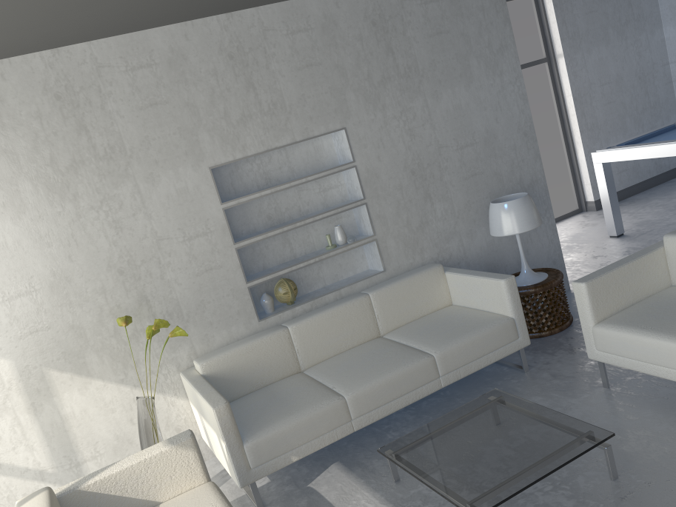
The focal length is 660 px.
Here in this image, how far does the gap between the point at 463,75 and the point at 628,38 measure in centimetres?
389

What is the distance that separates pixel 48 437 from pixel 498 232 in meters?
2.98

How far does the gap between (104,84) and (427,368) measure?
92.9 inches

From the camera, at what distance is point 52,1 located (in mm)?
2693

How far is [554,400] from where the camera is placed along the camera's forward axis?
3.49m

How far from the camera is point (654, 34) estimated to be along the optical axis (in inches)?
298

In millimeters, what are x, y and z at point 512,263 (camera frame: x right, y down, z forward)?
(1289, 71, 4851)

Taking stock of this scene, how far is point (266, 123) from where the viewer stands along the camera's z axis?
401cm

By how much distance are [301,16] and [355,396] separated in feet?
7.61

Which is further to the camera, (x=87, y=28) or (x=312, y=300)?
(x=312, y=300)

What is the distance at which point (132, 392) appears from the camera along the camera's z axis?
148 inches

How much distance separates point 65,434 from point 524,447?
245 centimetres

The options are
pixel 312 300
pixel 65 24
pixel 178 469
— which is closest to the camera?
pixel 178 469

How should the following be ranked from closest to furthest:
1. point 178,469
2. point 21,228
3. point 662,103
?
point 178,469
point 21,228
point 662,103

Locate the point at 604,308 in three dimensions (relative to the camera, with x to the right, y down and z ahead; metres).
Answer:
(1.38, 0.28, 3.41)

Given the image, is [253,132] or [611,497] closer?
[611,497]

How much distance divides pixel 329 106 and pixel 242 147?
0.64 meters

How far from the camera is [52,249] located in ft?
11.6

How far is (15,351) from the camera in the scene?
3.49 metres

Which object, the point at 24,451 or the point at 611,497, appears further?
the point at 24,451

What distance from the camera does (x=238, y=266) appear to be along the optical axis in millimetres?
3980

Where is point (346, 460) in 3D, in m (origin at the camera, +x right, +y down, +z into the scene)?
(0.04, 1.10, 3.49)

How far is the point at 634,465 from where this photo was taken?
2.76 metres
